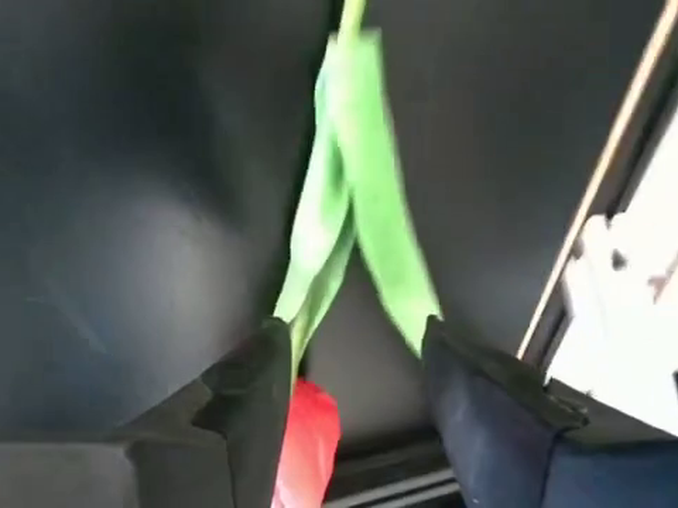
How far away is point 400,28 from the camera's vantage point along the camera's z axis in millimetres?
111

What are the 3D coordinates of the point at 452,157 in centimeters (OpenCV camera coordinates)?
(3.4, -2.9, 13.8)

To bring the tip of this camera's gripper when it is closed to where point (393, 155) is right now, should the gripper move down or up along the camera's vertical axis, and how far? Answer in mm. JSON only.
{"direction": "up", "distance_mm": 46}

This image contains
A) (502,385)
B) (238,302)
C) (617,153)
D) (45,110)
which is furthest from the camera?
(617,153)

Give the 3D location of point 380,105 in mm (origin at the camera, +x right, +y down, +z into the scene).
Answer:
(10, -37, 114)

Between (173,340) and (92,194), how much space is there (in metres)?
0.052

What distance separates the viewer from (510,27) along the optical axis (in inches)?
4.83

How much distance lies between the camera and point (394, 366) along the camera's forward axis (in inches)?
7.10

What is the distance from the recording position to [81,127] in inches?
3.80

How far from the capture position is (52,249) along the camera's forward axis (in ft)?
0.355

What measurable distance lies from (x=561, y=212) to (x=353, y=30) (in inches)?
4.17

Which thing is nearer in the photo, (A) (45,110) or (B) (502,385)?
(B) (502,385)

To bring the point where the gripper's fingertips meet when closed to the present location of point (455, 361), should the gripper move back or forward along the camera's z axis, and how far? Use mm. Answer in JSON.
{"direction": "back", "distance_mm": 23}

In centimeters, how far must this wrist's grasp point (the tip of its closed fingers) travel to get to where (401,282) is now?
2.7

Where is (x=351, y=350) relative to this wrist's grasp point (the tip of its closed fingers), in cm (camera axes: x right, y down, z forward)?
(-0.1, 1.5, 5.5)

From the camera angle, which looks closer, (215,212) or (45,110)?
(45,110)

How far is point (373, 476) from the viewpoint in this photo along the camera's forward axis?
0.669 ft

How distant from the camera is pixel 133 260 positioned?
11.8 centimetres

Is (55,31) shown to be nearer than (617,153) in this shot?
Yes

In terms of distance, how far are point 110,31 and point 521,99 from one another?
0.110m

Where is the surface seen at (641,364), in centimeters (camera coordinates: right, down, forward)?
(10.9, 4.0, 16.8)

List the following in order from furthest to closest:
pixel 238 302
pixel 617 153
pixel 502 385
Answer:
pixel 617 153 > pixel 238 302 > pixel 502 385

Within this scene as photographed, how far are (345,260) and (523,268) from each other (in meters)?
0.081

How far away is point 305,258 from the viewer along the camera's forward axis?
125 mm

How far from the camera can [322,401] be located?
0.502 ft

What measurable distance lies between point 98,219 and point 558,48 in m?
0.132

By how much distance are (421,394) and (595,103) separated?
0.418ft
